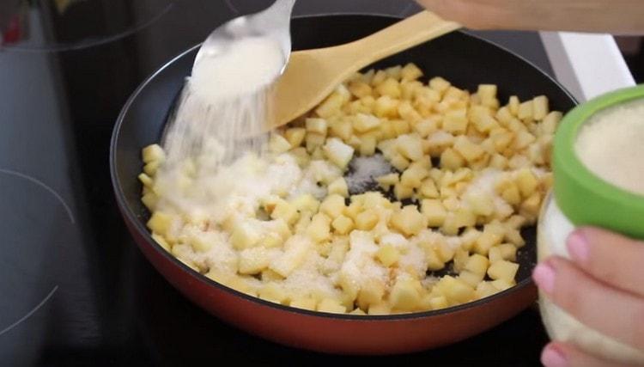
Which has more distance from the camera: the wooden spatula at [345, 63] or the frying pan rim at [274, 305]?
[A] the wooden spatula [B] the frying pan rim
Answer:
[A] the wooden spatula
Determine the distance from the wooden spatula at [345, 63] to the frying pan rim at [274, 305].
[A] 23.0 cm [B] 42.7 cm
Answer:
[A] 23.0 cm
